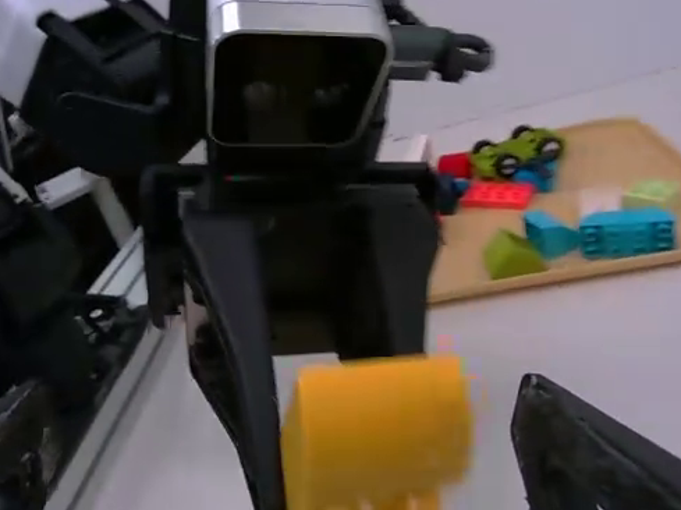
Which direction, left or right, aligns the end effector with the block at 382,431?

right

